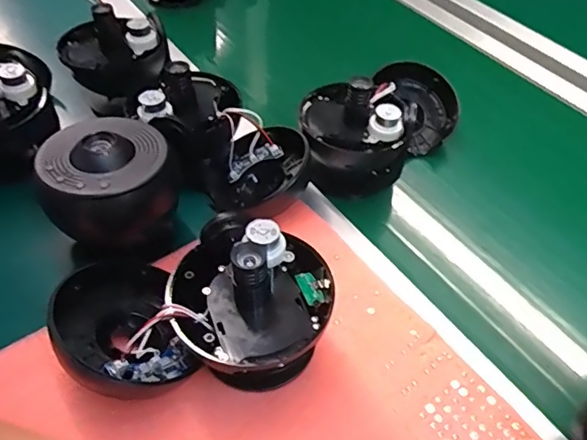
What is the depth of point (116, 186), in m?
0.38
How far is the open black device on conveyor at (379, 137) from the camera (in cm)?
55.7
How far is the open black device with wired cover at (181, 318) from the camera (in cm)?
36.7
